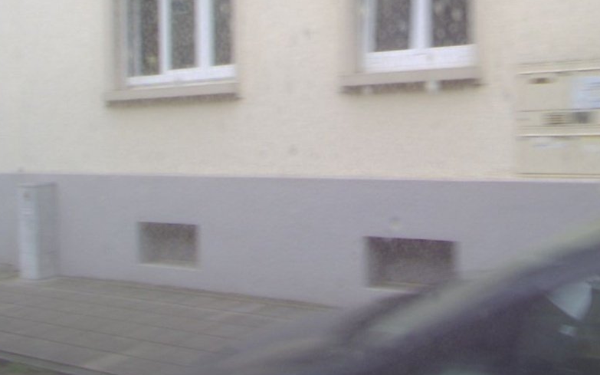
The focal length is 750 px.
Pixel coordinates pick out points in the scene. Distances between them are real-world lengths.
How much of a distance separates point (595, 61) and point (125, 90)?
467cm

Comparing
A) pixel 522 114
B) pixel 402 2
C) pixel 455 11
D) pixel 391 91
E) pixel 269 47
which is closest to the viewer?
pixel 522 114

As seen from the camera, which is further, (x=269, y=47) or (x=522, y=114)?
(x=269, y=47)

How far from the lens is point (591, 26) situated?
16.6ft

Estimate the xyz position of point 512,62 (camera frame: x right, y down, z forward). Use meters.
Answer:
(1.58, -0.88, 5.41)

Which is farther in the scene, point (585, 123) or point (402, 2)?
point (402, 2)

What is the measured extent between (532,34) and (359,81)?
57.0 inches

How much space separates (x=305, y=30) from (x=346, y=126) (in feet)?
2.99

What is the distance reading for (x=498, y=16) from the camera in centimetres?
546

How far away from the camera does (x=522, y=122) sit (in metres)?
5.40

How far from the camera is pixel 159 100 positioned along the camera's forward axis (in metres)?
7.59

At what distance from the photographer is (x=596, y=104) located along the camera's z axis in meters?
5.07

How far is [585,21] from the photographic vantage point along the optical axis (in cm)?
508

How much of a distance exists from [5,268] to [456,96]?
19.3ft

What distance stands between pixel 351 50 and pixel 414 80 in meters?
0.72

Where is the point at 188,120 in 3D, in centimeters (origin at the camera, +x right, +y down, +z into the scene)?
(-105, -63, 737)

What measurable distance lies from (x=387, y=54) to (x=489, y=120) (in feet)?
7.78

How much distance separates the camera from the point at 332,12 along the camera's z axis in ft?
20.8

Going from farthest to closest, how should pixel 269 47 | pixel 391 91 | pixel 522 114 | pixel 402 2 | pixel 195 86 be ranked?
pixel 402 2 → pixel 195 86 → pixel 269 47 → pixel 391 91 → pixel 522 114

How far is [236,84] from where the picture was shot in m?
6.92

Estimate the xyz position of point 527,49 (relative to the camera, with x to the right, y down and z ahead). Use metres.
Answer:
(1.67, -0.96, 5.33)

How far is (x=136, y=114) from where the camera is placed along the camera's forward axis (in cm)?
782

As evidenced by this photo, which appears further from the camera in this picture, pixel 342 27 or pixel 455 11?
pixel 455 11
